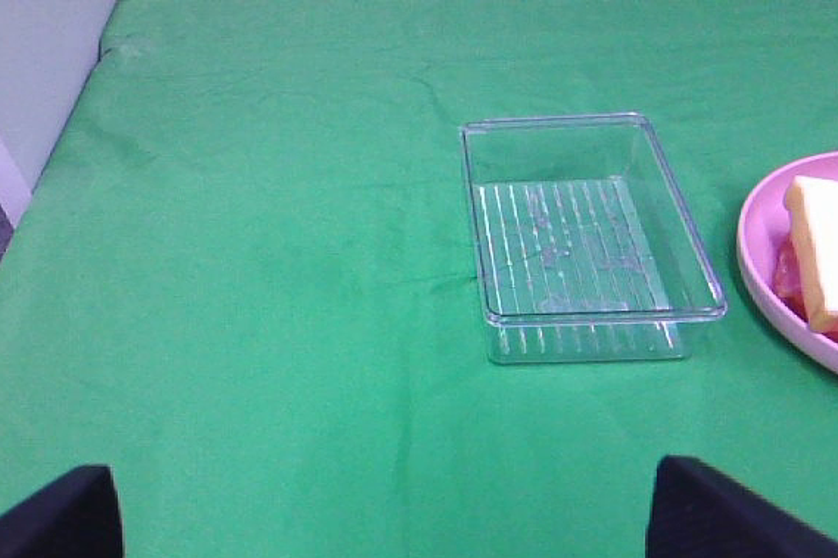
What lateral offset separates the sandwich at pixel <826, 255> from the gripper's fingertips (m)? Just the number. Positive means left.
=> -0.263
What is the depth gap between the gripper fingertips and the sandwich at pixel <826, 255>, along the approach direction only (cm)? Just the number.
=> 30.8
